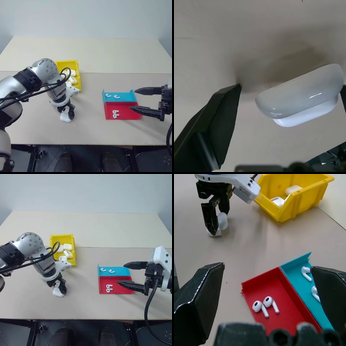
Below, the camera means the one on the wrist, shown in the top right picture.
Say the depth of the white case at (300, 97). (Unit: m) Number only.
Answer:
0.078
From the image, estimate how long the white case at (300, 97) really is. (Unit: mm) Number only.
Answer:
48
